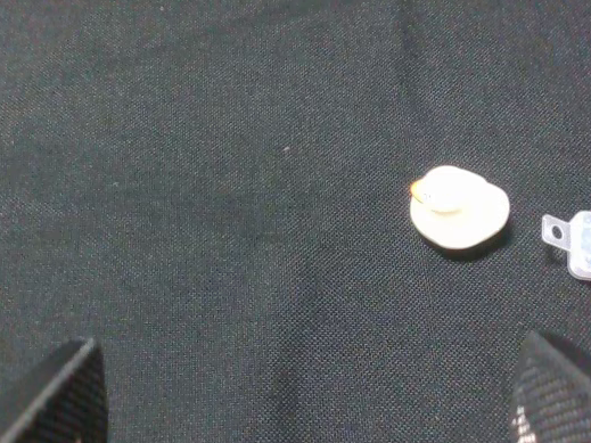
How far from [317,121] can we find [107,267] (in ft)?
0.470

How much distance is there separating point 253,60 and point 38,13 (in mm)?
152

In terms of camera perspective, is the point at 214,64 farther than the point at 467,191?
Yes

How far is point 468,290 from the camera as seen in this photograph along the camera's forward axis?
35.1 cm

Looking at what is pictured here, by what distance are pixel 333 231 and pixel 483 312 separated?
0.085 meters

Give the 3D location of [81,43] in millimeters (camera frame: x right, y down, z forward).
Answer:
(-136, -113, 438)

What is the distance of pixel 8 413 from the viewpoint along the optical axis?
0.332 ft

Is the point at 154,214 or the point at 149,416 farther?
the point at 154,214

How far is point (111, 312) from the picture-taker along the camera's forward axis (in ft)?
1.171

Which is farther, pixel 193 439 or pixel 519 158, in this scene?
pixel 519 158

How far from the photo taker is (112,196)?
0.388 metres

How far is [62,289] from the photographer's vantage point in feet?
1.196

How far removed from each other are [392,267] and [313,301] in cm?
4.4

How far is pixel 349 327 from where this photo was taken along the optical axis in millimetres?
343

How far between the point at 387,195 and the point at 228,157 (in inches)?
3.65

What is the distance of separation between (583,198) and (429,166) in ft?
0.262

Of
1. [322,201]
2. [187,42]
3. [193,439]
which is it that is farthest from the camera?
[187,42]

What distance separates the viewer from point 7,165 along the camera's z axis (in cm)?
40.2

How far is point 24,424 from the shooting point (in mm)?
99

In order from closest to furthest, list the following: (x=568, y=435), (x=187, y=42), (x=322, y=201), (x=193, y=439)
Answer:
(x=568, y=435)
(x=193, y=439)
(x=322, y=201)
(x=187, y=42)

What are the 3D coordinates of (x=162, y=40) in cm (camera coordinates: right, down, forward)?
(-8.4, -11.5, 43.6)

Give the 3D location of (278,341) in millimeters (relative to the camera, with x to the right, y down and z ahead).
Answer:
(-8, 59, 343)

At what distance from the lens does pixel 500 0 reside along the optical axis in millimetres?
428
